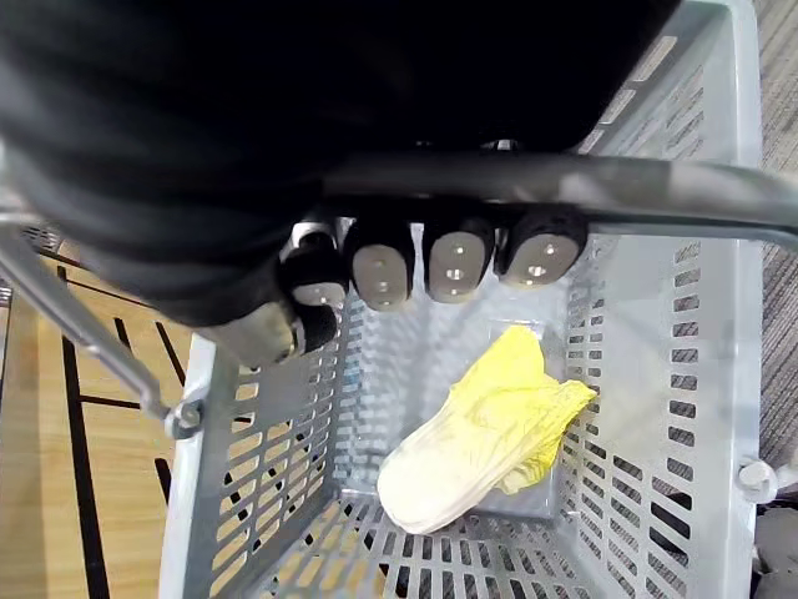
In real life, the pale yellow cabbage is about 0.17 meters long.
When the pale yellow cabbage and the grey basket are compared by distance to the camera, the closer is the grey basket.
